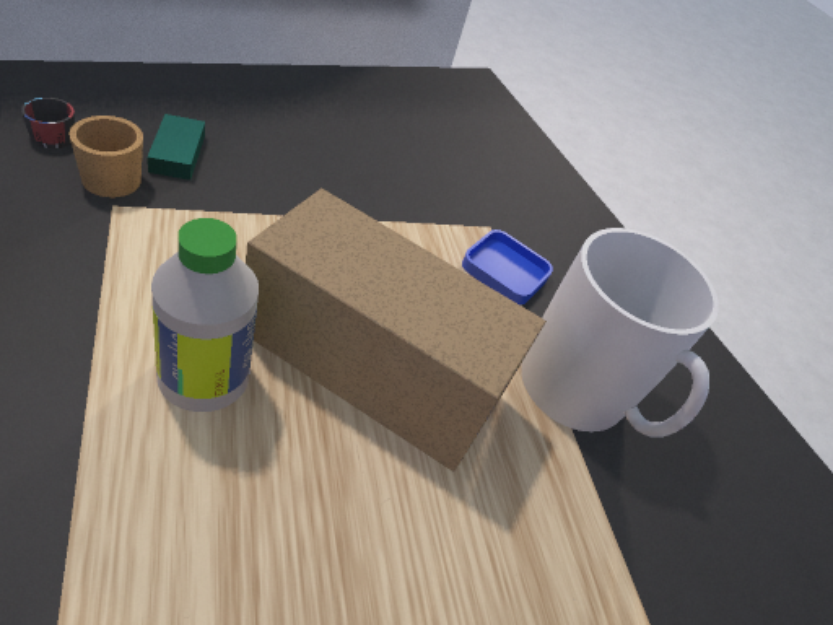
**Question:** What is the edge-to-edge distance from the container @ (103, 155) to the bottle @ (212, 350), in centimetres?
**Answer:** 15.5

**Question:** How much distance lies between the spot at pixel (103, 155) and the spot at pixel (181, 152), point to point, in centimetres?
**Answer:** 7.7

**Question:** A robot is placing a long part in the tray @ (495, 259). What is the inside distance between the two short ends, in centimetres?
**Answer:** 6.2

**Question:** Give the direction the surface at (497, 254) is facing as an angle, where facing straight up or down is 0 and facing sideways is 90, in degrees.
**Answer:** 0

